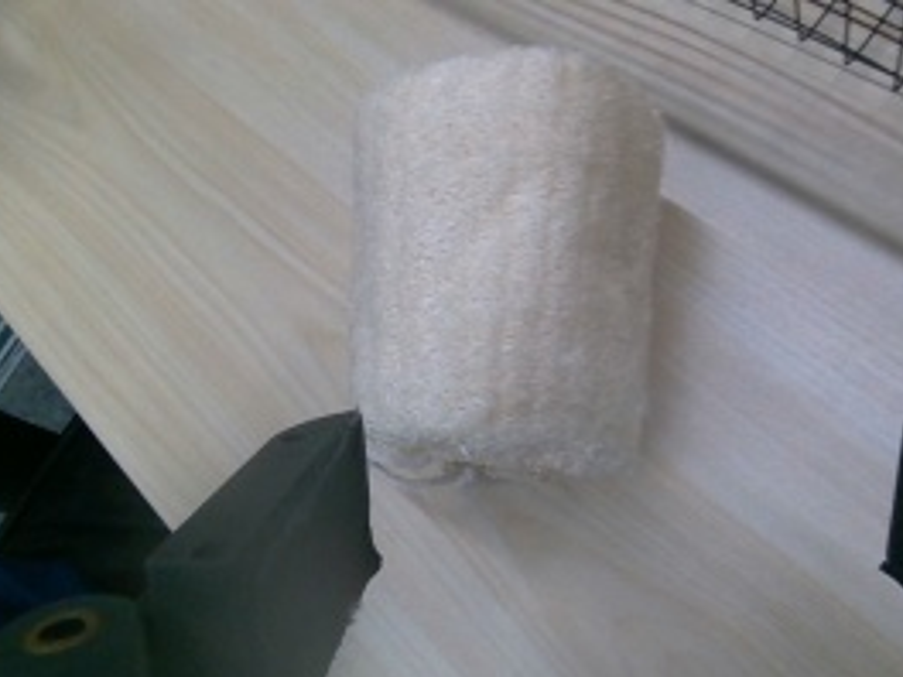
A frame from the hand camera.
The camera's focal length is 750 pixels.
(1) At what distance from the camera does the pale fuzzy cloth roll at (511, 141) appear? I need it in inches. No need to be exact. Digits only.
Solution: 5
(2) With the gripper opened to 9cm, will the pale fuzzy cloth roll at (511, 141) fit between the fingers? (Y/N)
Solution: Y
